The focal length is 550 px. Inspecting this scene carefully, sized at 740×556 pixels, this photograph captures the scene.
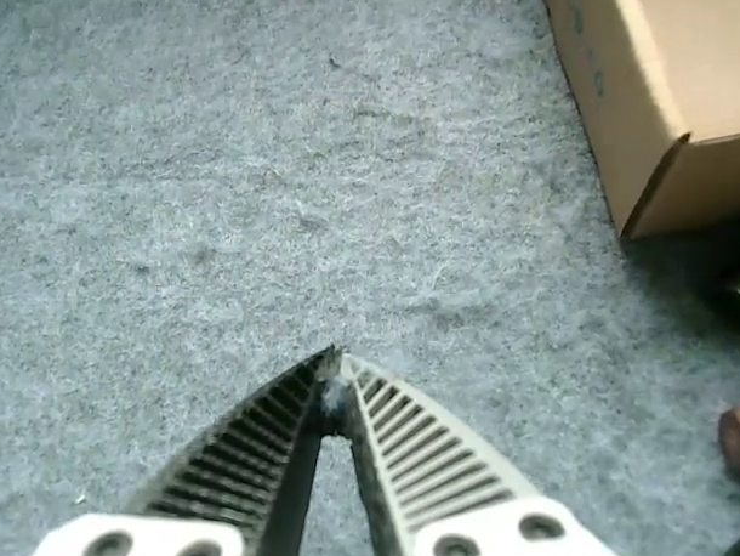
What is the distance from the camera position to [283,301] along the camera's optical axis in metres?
0.18

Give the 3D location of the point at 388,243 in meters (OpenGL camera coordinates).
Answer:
(0.006, 0.011, -0.179)

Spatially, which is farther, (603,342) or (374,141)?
(374,141)

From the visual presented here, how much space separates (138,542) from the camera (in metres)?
0.07

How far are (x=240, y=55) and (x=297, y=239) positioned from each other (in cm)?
9.0

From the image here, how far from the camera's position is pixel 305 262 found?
18.4 cm

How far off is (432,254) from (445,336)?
0.090 ft

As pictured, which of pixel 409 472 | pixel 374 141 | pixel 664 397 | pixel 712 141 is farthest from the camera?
pixel 374 141

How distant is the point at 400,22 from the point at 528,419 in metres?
0.15

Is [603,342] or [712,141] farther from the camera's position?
[603,342]

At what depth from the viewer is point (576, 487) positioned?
143mm

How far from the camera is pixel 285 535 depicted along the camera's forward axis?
9.0 cm

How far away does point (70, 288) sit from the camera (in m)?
0.20

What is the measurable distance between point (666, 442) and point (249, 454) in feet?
0.36

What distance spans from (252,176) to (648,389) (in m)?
0.15

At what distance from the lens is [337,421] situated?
12.0 cm

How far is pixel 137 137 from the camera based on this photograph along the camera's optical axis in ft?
0.72

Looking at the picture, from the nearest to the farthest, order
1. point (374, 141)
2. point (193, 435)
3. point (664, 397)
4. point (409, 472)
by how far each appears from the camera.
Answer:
point (409, 472) → point (664, 397) → point (193, 435) → point (374, 141)

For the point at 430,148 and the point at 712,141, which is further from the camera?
the point at 430,148

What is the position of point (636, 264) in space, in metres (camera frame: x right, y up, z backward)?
(0.077, 0.004, -0.160)

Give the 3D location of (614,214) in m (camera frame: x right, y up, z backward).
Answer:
(0.072, 0.019, -0.163)

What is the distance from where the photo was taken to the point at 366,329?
17.0 cm

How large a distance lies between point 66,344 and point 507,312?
152mm
